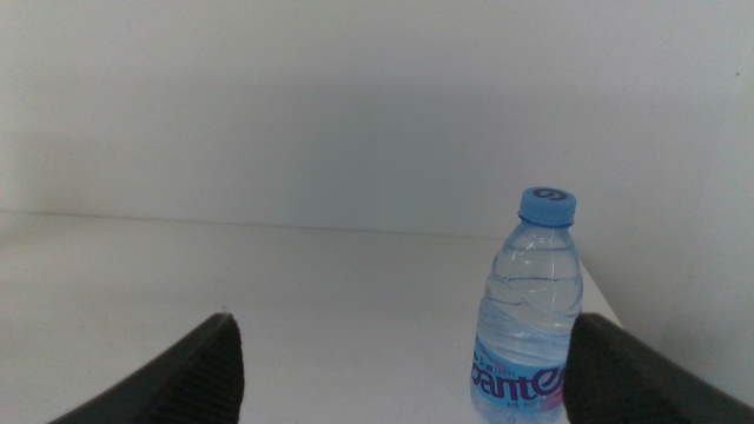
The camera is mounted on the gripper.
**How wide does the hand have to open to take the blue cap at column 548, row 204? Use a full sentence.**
Edge to edge, the blue cap at column 548, row 204 spans 3.0 centimetres.

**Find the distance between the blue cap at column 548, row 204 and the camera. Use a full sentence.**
The camera is separated from the blue cap at column 548, row 204 by 31.0 centimetres.

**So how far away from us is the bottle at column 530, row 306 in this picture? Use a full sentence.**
The bottle at column 530, row 306 sits 32.6 centimetres from the camera.

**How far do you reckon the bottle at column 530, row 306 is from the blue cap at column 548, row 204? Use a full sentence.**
The direct distance between the bottle at column 530, row 306 and the blue cap at column 548, row 204 works out to 6.5 centimetres.

